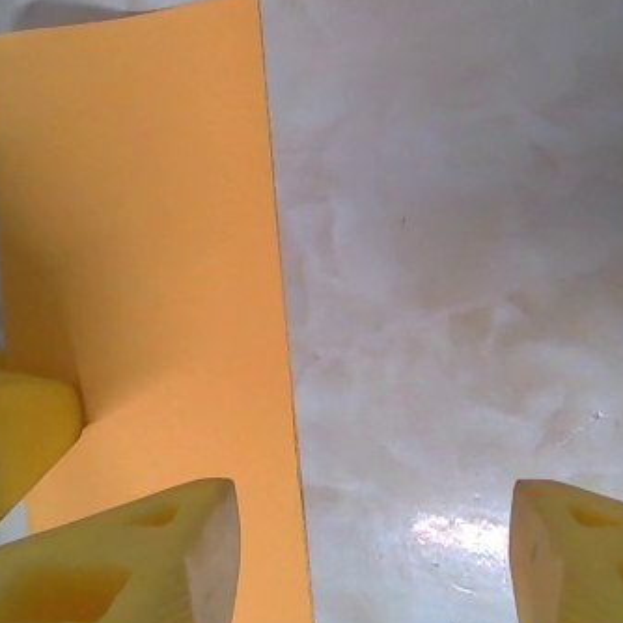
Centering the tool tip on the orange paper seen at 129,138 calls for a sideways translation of 6.1 cm left.
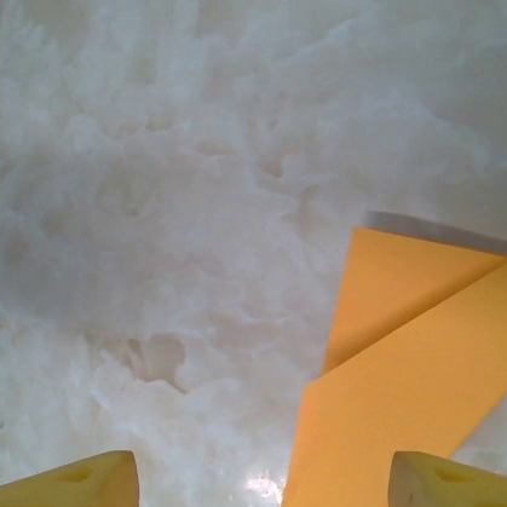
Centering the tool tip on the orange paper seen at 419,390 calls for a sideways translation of 5.2 cm right.
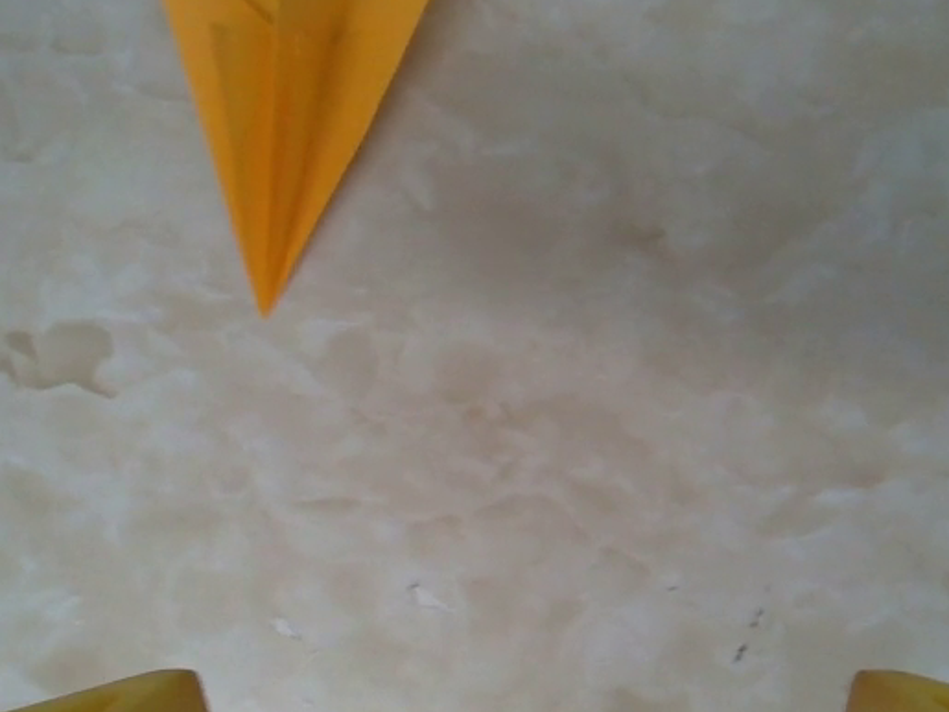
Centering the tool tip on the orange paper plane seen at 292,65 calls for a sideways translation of 8.0 cm left.
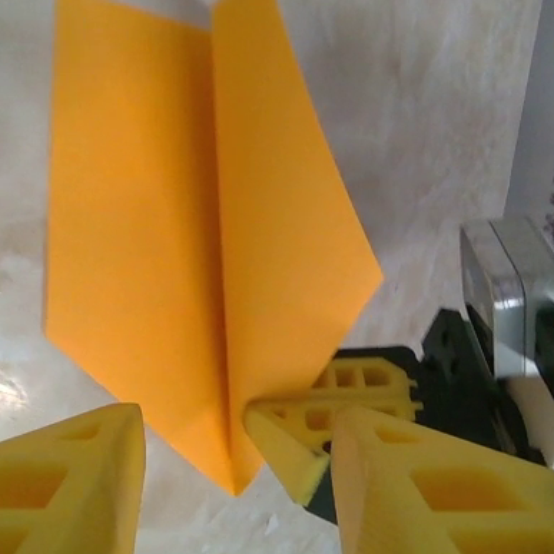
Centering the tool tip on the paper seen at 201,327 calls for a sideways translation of 1.4 cm left.
